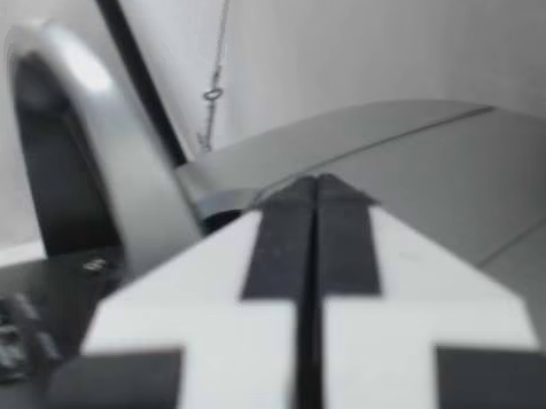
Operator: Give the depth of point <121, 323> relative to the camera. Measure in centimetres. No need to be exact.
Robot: 7 cm
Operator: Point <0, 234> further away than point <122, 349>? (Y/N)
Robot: Y
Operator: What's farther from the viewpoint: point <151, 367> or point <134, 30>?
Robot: Point <134, 30>
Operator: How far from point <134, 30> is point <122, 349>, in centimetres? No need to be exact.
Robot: 61 cm
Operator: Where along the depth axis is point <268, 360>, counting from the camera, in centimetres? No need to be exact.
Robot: 6 cm
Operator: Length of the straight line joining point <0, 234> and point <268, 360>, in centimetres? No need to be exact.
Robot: 87 cm
